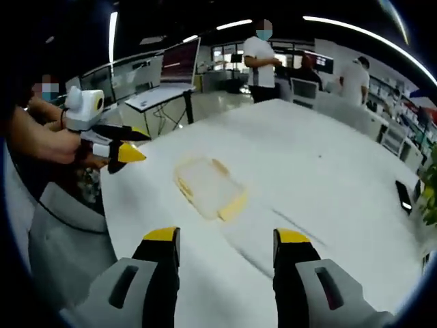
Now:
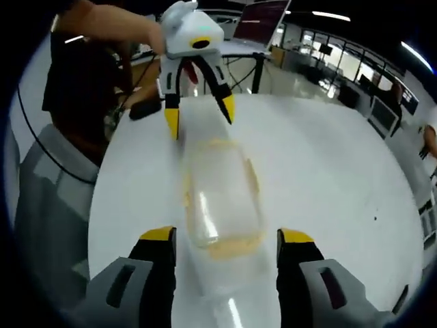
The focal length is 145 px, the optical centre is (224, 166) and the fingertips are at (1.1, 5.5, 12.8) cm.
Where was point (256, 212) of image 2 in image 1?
[235, 186]
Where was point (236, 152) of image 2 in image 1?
[203, 161]
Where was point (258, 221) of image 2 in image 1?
[239, 190]
